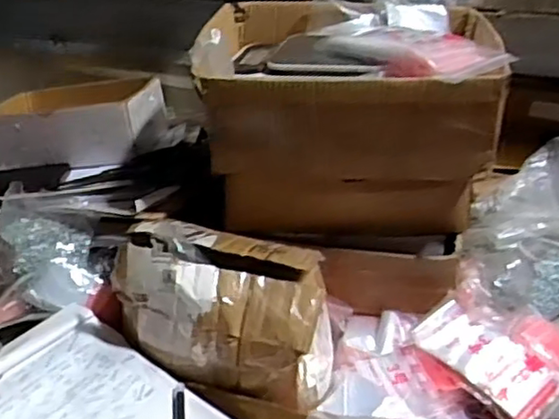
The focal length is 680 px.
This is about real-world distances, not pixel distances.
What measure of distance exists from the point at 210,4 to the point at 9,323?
517 mm

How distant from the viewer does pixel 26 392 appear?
679 millimetres

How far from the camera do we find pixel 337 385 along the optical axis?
778 millimetres

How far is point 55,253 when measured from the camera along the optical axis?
31.75 inches

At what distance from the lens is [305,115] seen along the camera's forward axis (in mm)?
728

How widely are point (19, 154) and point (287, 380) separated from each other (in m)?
0.522

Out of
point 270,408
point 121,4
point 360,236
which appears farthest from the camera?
point 121,4

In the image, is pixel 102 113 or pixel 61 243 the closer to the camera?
pixel 61 243

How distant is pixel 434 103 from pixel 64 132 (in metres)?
0.513

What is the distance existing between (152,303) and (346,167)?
0.265 m

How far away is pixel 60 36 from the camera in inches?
41.38

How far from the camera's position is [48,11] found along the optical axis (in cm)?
103.3

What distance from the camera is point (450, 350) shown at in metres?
0.786

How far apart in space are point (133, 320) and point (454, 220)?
39.4cm

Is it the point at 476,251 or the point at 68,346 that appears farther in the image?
the point at 476,251

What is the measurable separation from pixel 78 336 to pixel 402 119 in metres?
0.421

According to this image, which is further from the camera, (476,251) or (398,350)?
(476,251)

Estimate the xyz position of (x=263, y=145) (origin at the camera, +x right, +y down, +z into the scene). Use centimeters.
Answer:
(-1.8, -7.2, 76.5)

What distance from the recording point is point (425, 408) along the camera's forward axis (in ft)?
2.531

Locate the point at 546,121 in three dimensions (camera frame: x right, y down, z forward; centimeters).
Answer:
(39.5, -13.3, 106.1)

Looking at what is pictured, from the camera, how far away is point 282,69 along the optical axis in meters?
0.762

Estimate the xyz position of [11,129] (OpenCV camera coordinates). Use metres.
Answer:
(-0.389, -0.116, 0.942)

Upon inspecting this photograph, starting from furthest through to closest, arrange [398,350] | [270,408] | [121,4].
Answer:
1. [121,4]
2. [398,350]
3. [270,408]
